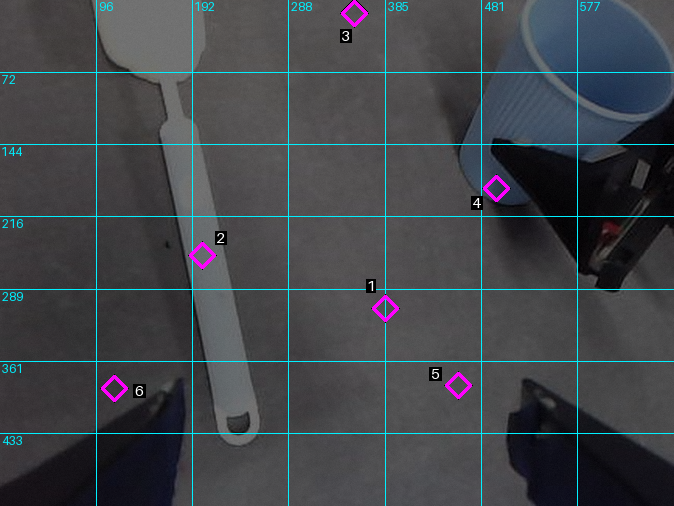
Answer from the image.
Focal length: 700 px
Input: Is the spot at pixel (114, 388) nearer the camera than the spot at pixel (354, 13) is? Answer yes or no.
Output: Yes
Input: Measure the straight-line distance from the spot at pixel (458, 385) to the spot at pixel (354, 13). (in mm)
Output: 253 millimeters or so.
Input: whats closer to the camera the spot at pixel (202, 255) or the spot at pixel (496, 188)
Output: The spot at pixel (202, 255), it seems.
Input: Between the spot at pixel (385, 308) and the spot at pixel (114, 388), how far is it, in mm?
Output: approx 143 millimeters
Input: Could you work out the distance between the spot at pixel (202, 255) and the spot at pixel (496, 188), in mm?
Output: ~177 millimeters
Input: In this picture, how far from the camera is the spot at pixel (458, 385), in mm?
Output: About 372 millimeters.
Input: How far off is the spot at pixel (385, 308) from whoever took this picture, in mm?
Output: I'd say 379 millimeters.
